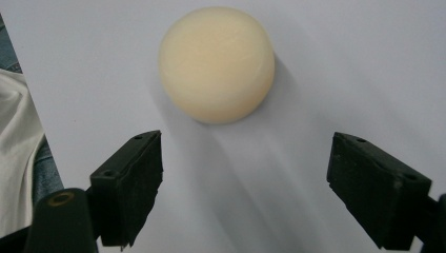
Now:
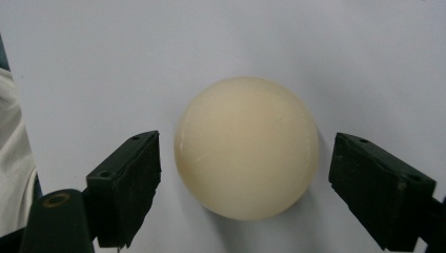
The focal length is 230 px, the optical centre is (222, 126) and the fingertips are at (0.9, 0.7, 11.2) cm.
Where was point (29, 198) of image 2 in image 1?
[30, 178]
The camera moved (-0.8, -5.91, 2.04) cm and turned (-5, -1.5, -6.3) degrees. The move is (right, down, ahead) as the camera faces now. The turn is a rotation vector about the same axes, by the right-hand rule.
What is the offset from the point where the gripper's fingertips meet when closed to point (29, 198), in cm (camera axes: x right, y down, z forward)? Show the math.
Same point in image 1: (30, 178)
Lens distortion: small
With the camera's turn undone = (30, 178) rotated by (5, 1.5, 6.3) degrees = (39, 136)
Parallax in y = 136 - 198 = -62 px
Pixels from centre = 136 - 126 = 10 px
Depth = (focal length * move down - pixels from centre * move ahead) / parallax = (230 * (-5.91) - 10 * 2.04) / (-62) = (-1359.3 - 20.4) / (-62) = -1379.7 / (-62) = 22.3 cm
Right of the camera ~ -18.9 cm
Down from the camera ~ 7.1 cm
Offset = (right, down, depth) - fingertips = (-18.9, 7.1, 22.3) - (0.9, 0.7, 11.2) = (-19.8, 6.4, 11.1) cm
Between the fingers? no
